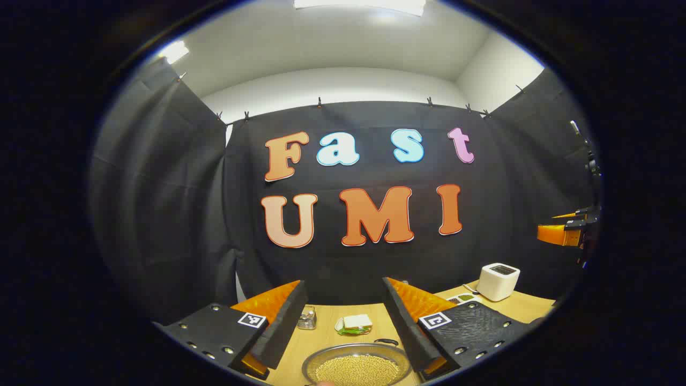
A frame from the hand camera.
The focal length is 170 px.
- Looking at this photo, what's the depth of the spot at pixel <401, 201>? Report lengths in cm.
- 79.8 cm.
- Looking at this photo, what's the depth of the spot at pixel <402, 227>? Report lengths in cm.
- 78.6 cm.
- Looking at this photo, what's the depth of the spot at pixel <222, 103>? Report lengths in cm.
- 119.7 cm.
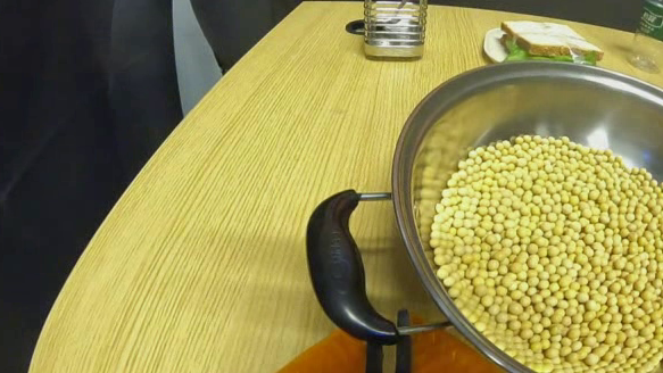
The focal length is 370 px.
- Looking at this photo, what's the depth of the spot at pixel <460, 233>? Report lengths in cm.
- 20.8 cm.
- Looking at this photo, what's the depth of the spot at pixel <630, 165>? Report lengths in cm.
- 22.4 cm.
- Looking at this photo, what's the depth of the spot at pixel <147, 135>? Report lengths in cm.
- 66.5 cm.
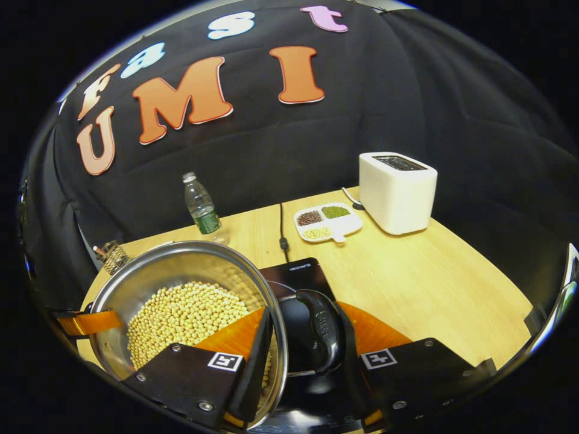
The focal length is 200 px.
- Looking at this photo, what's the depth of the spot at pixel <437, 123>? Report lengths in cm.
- 51.3 cm.
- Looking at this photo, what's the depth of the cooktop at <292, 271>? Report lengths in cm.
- 29.6 cm.
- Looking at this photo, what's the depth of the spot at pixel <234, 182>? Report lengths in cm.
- 63.0 cm.
